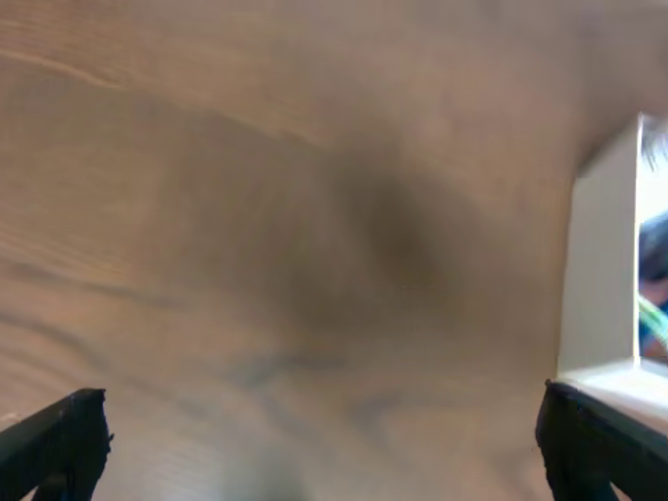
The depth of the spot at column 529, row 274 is 39.5 cm.
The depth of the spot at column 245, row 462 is 32.1 cm.
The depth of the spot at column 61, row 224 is 37.8 cm.
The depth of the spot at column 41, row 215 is 38.0 cm.
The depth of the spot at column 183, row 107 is 43.6 cm.
